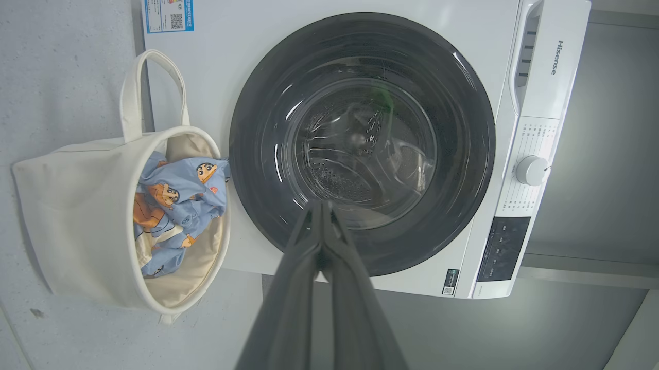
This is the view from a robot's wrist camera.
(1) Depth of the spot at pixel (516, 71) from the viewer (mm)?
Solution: 476 mm
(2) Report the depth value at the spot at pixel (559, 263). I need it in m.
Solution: 1.20 m
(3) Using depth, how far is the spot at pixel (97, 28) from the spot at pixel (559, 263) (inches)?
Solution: 73 in
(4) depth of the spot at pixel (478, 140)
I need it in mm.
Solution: 498 mm
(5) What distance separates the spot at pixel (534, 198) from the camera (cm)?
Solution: 56 cm
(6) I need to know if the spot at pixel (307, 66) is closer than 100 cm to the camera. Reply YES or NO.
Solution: YES
